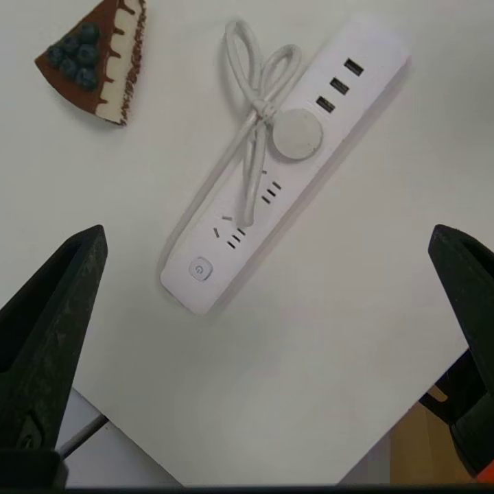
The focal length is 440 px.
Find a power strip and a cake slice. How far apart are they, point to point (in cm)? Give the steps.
Power strip: pixel (353, 69), depth ≈ 27.7 cm
Cake slice: pixel (90, 64), depth ≈ 31.9 cm
Offset across the image ≈ 18.0 cm
Depth offset = 31.9 − 27.7 = 4.2 cm
Distance = √(offset across the image² + depth offset²) = √(18.0² + 4.2²) = 18.5 cm
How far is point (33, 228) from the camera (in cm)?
42.4
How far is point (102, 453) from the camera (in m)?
0.400
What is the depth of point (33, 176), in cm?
41.4
